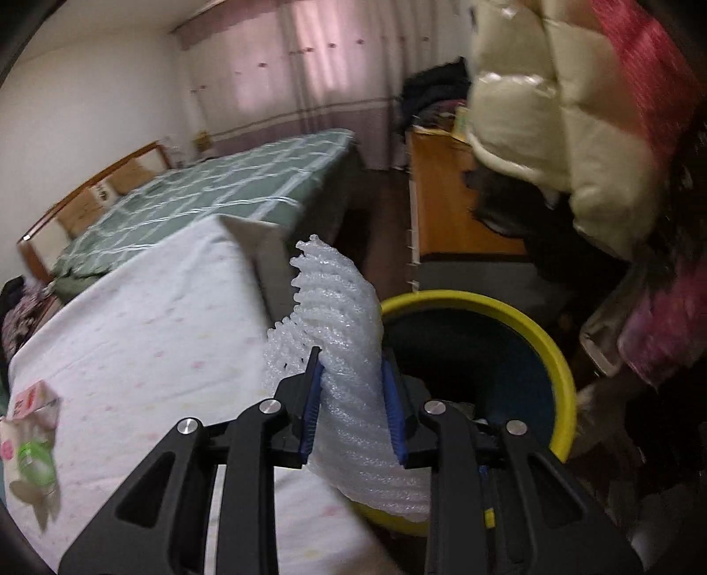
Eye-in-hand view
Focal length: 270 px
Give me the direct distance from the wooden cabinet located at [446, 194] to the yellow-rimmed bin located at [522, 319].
24.7 inches.
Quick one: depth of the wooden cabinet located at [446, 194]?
29.9 inches.
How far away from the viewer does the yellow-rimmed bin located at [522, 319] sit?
9.3 inches.
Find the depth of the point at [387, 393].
3.6 inches.
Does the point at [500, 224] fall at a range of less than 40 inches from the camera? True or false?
True.
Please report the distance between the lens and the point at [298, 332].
5.1 inches.
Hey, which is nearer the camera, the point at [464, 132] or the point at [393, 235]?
The point at [464, 132].
